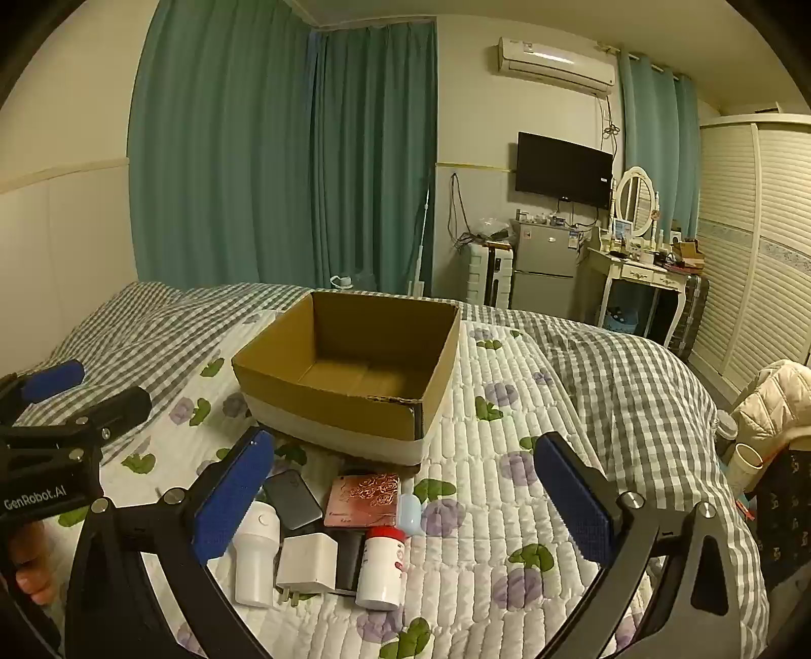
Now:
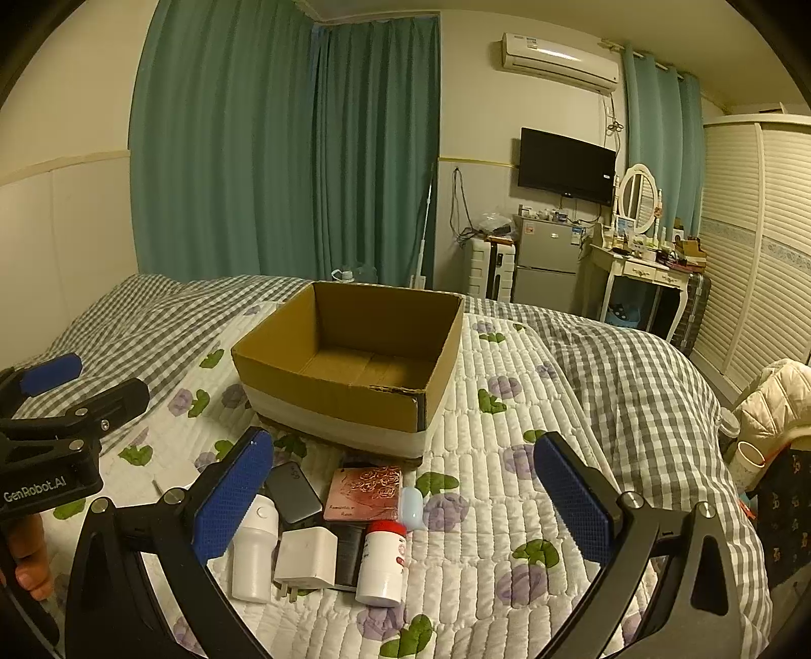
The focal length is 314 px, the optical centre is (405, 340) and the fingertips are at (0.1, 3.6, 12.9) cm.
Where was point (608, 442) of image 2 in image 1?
[603, 447]
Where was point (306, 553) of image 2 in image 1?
[307, 559]
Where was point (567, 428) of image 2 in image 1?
[563, 434]
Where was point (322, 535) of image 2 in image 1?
[322, 540]
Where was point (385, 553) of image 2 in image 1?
[384, 558]
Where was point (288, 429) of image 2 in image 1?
[287, 437]
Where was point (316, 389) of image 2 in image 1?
[314, 398]
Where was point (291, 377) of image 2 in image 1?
[289, 386]
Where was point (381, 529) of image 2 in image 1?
[380, 535]
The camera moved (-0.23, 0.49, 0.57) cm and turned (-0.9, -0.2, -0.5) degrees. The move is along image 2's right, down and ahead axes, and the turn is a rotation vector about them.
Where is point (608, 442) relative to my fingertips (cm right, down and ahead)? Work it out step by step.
Same point in image 1: (603, 447)
Lens distortion: too large to triangulate
Depth ≈ 26.1 cm
Right of the camera ≈ 21.0 cm
Down from the camera ≈ 10.5 cm
Offset = (right, down, depth) - fingertips = (21.0, 10.5, 26.1) - (0.1, 3.6, 12.9) = (20.9, 6.9, 13.2) cm
If I closed now, would that point be between the fingertips? no
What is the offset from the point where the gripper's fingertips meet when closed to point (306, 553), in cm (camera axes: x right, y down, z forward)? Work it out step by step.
Same point in image 1: (307, 559)
Lens distortion: too large to triangulate
Depth ≈ 19.8 cm
Right of the camera ≈ -7.8 cm
Down from the camera ≈ 17.0 cm
Offset = (right, down, depth) - fingertips = (-7.8, 17.0, 19.8) - (0.1, 3.6, 12.9) = (-7.9, 13.4, 6.9) cm
If I closed now, would that point be between the fingertips? no
